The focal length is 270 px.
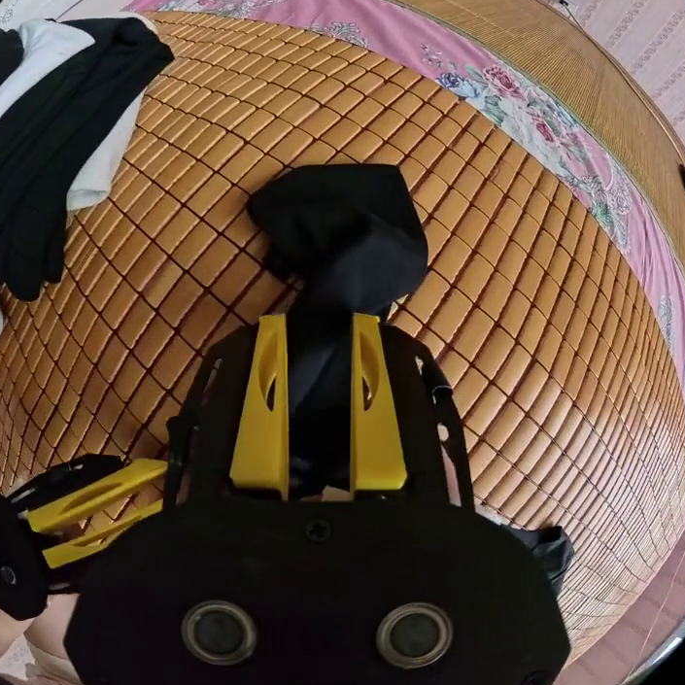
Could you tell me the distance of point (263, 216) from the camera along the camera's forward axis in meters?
0.160

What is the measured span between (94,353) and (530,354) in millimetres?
330

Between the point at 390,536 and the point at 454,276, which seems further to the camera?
the point at 454,276

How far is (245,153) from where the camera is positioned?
165 mm

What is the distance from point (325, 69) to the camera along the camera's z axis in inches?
6.71

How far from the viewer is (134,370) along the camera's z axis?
6.12 inches

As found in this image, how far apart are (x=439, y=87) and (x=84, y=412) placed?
428 mm

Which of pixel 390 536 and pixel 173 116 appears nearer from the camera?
pixel 390 536

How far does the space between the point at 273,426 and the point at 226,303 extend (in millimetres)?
116

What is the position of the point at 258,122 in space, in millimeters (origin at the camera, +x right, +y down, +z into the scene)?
(-65, -175, 165)

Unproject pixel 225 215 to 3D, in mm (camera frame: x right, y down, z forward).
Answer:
(-80, -87, 163)

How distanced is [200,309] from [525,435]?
25.3 centimetres

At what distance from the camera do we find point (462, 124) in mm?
182

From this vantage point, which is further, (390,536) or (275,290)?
(275,290)

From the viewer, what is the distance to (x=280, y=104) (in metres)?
0.167

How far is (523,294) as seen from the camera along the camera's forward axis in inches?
7.20

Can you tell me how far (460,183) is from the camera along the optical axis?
18.0 centimetres

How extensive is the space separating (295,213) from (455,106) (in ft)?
0.643

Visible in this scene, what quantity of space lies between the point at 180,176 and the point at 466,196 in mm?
225

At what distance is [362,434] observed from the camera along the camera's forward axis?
7.1cm

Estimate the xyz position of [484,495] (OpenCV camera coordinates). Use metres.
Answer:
(0.110, 0.118, 0.178)
